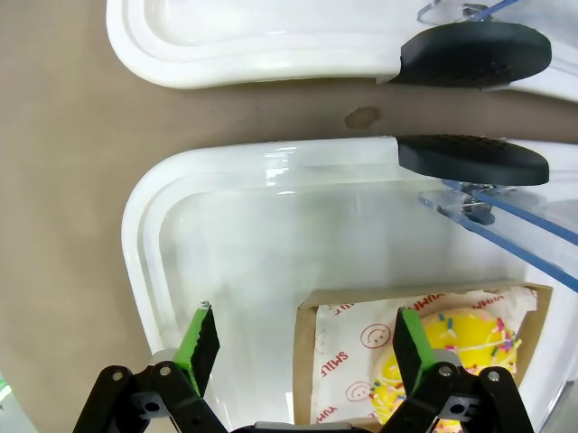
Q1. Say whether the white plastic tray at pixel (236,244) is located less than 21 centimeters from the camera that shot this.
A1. yes

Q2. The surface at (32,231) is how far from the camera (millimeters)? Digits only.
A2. 173

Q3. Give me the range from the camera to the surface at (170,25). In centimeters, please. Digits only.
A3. 13

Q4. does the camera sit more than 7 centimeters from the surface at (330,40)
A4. yes

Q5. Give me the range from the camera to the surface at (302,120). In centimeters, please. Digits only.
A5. 15

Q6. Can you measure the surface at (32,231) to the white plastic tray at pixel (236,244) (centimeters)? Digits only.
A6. 15

